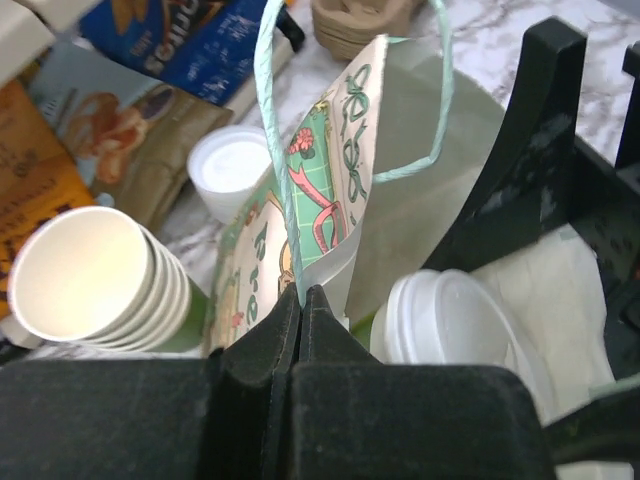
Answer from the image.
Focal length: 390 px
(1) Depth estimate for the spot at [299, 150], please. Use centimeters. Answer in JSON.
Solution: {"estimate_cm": 19.0}
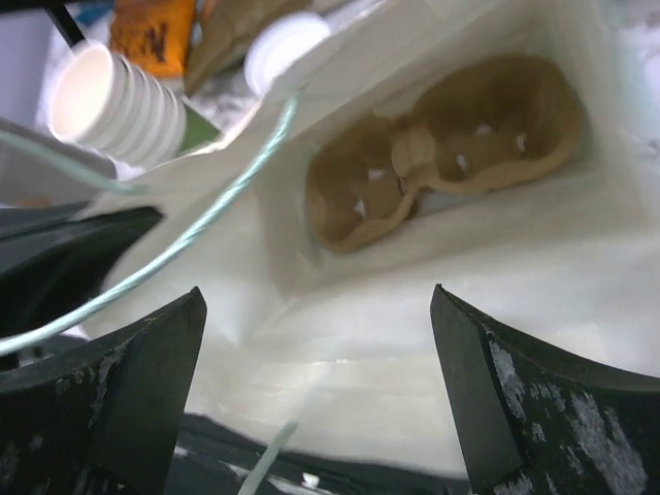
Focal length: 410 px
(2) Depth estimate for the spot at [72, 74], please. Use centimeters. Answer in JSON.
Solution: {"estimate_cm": 35.2}
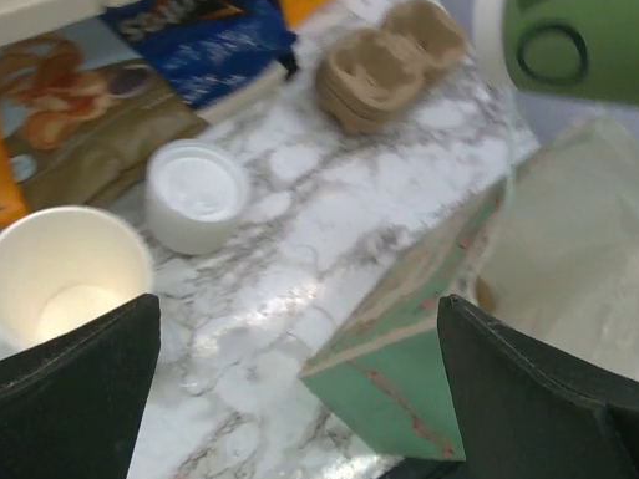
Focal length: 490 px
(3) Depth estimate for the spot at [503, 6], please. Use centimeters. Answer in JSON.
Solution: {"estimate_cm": 19.3}
